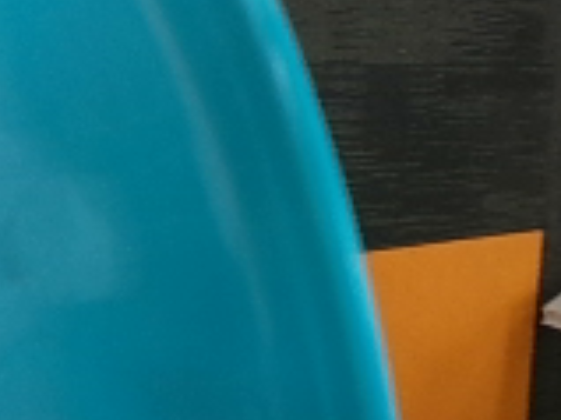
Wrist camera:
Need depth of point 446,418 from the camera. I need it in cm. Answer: 162.9 centimeters.
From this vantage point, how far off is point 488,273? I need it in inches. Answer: 63.9 inches.
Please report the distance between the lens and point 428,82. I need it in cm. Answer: 148.8 centimeters.
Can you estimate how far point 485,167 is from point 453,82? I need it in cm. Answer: 14.8 centimeters.
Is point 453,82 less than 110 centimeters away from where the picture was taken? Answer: No.
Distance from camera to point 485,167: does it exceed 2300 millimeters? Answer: No.
